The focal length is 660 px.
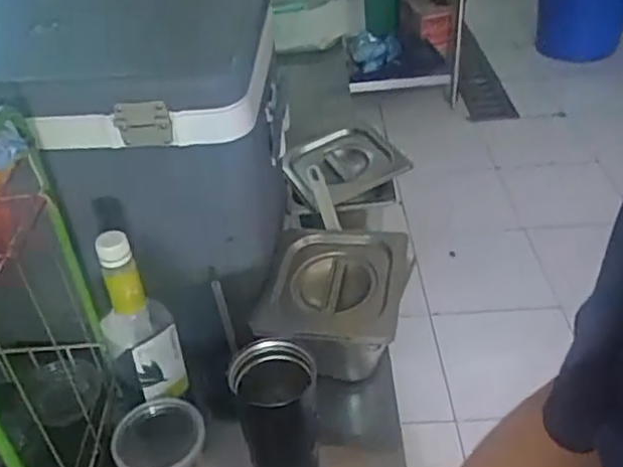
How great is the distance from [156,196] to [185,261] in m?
0.122

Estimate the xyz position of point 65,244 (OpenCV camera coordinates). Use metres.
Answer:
(-0.256, 0.011, 0.677)

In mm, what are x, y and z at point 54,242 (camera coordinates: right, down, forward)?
(-263, 9, 665)

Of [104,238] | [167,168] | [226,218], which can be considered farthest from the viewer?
[226,218]

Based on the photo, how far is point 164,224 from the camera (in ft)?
2.562

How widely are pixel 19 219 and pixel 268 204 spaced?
0.335 m

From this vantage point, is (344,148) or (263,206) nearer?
(263,206)

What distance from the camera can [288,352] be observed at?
65.3 centimetres

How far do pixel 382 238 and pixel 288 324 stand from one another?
170 millimetres

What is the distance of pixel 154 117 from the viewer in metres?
0.646

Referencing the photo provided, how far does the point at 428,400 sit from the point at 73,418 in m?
1.523

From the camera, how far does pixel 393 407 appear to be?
86.0 cm

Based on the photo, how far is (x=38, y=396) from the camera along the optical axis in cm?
74.5

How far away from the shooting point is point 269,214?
0.874m

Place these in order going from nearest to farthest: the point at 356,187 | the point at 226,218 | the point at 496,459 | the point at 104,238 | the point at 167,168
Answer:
1. the point at 496,459
2. the point at 104,238
3. the point at 167,168
4. the point at 226,218
5. the point at 356,187

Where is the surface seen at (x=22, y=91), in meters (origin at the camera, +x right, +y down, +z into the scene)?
(-0.294, -0.145, 0.661)

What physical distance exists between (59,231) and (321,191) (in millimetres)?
353

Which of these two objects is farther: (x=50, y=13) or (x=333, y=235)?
(x=50, y=13)

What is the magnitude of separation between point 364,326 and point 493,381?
1.545 m

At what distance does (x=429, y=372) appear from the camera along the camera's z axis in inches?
84.03

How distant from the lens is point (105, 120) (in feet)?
2.145

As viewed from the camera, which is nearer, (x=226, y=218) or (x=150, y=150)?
(x=150, y=150)

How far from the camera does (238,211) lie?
31.99 inches
